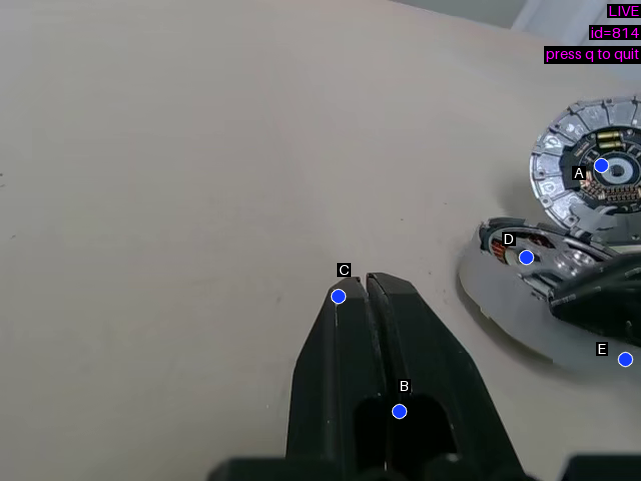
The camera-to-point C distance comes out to 8.4 centimeters.
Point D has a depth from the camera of 17.5 centimeters.
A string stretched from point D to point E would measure 5.8 centimeters.
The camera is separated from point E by 16.6 centimeters.
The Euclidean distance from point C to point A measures 20.6 centimeters.
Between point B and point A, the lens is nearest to point B.
